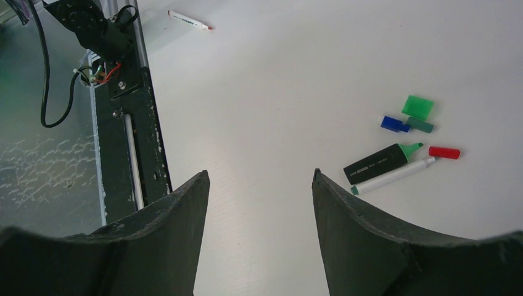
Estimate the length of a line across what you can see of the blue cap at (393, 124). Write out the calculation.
Physical size ≈ 3.3 cm
Opposite edges: (382, 120), (408, 130)
Size in the image = √((408 − 382)² + (130 − 120)²) = 28 px
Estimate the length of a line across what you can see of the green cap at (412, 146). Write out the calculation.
Physical size ≈ 2.5 cm
Opposite edges: (403, 152), (420, 142)
Size in the image = √((420 − 403)² + (152 − 142)²) = 20 px
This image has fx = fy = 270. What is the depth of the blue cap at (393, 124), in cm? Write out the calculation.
Depth = focal length × physical size / size in the image = 270 × 3.3 / 28 = 31.8 cm
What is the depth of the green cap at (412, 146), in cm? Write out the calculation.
Depth = focal length × physical size / size in the image = 270 × 2.5 / 20 = 33.8 cm
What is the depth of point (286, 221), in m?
0.351
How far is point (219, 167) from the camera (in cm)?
40.0
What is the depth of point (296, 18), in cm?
43.8
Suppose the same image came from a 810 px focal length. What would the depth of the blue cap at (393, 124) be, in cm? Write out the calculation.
Depth = focal length × physical size / size in the image = 810 × 3.3 / 28 = 95.5 cm
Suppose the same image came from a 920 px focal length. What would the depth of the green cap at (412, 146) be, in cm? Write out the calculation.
Depth = focal length × physical size / size in the image = 920 × 2.5 / 20 = 115.0 cm
